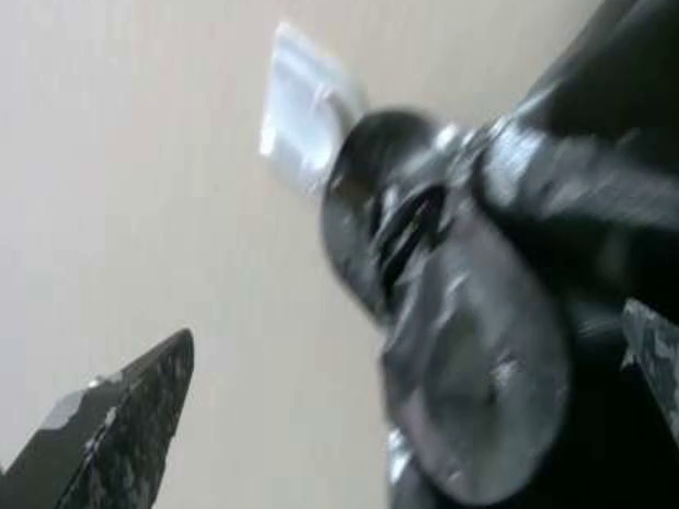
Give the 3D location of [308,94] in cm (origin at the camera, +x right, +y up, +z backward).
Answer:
(-1.2, 4.7, -21.3)

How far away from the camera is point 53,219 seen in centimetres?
39.8

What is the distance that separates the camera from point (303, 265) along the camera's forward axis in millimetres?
241

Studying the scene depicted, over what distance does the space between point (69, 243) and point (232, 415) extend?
0.569 feet

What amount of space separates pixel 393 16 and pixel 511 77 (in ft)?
0.150

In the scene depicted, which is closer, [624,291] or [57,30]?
[624,291]

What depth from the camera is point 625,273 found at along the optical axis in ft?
0.358

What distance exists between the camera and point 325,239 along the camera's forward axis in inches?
7.36

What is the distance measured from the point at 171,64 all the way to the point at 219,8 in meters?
0.044

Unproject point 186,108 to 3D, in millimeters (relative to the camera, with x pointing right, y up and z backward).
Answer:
(-75, 54, -270)

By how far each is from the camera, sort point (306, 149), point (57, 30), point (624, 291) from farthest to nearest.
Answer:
point (57, 30), point (306, 149), point (624, 291)

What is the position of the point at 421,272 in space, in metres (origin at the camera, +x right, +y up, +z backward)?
(0.022, -0.003, -0.142)

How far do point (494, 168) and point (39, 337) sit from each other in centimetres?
45.9

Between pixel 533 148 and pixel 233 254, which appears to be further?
pixel 233 254

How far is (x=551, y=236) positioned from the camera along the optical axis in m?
0.116

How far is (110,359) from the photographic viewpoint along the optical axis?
0.396 m

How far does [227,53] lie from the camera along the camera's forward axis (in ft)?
0.796

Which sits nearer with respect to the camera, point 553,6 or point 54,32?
point 553,6

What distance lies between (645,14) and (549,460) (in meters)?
0.074

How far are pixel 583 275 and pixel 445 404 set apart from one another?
41 millimetres

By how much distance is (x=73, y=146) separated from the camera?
0.352 m

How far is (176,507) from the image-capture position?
37.9 centimetres

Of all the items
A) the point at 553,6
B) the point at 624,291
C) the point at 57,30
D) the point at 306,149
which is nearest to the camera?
the point at 624,291
